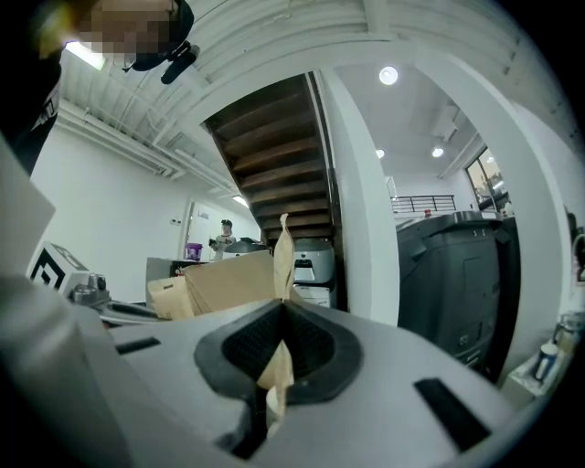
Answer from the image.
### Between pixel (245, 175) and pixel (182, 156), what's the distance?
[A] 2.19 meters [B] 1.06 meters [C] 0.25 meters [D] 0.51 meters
[B]

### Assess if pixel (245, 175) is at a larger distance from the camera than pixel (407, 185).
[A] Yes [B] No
[B]

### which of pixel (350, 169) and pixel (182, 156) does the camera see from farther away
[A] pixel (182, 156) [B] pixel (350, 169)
[A]

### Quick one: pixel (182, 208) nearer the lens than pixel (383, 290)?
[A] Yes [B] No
[B]

